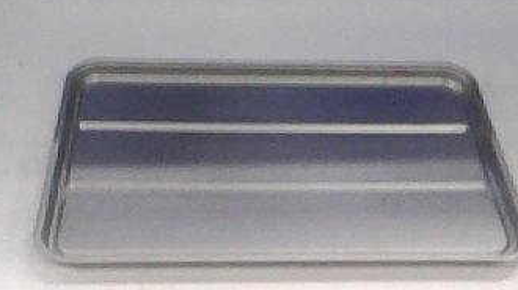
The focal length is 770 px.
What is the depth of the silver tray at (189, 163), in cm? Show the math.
Actual size: about 23.6 cm
Edge pixels: (51, 164), (503, 164)
Size in the image = 503 - 51 = 452 px
Distance from the camera = focal length * actual size / size in the image = 770 * 23.6 / 452 = 40.2 cm
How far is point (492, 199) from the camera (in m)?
0.398
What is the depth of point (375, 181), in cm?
40.3
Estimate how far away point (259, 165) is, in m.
0.406
